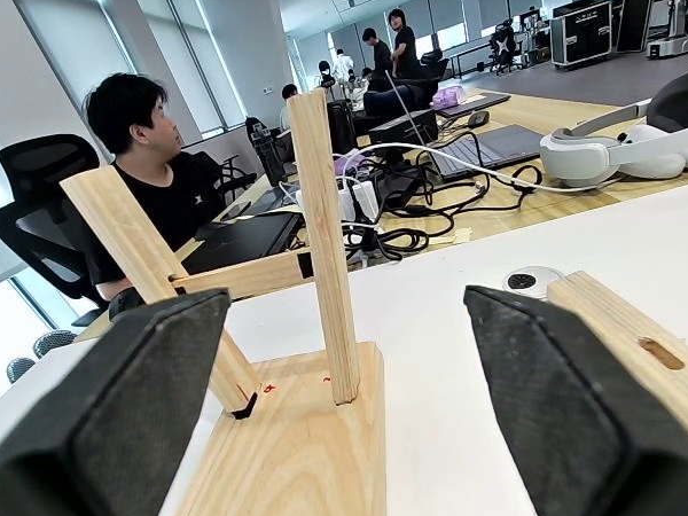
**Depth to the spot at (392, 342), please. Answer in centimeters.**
34.3

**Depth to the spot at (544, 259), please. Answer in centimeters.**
38.8

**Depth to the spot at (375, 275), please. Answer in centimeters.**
47.3

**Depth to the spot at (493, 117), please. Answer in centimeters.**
123.3

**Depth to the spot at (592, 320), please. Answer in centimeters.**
26.7

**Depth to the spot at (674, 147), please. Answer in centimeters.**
43.4

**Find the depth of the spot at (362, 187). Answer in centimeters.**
59.4

